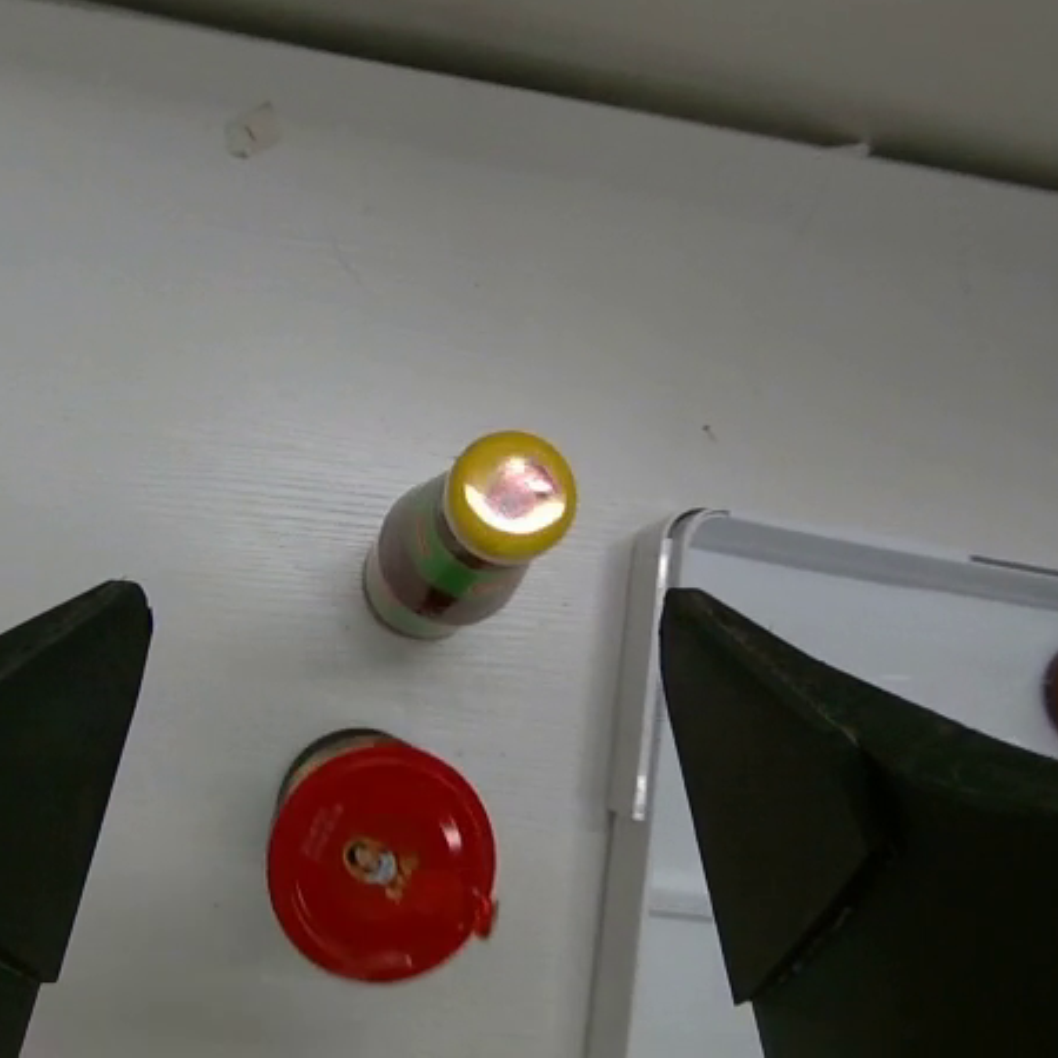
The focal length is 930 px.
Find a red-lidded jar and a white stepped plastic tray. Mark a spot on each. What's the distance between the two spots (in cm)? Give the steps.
Red-lidded jar: at (384, 845), depth ≈ 26.2 cm
White stepped plastic tray: at (958, 633), depth ≈ 44.1 cm
Difference across the image ≈ 26.9 cm
Depth difference = 44.1 - 26.2 = 17.9 cm
Total distance = √(difference across the image² + depth difference²) = √(26.9² + 17.9²) = 32.3 cm
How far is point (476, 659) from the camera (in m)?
0.411
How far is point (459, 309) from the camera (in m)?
0.444
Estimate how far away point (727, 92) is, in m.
0.487
